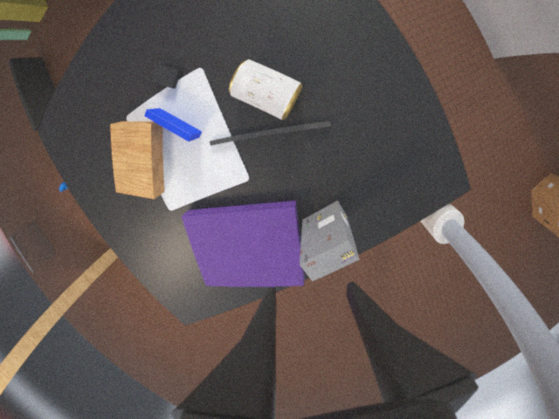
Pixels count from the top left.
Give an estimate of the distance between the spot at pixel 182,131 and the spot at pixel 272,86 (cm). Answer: 19.2
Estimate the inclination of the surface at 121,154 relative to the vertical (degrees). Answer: 90
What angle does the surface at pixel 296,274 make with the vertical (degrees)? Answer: 90
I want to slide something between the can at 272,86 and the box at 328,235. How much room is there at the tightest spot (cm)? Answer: 19.9
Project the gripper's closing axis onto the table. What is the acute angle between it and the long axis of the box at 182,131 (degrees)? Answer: 33
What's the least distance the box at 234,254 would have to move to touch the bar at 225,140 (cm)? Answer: 14.2
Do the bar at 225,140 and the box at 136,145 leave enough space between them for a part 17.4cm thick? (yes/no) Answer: No
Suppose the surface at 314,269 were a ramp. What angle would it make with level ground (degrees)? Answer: 0
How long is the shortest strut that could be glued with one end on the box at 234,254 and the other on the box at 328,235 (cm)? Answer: 1.0
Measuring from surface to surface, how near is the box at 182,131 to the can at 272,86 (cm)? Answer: 10.4
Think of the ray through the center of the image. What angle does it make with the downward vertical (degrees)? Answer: 25
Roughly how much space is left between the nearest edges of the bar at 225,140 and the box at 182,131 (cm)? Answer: 2.6
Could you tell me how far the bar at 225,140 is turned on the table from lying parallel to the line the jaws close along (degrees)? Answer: 7
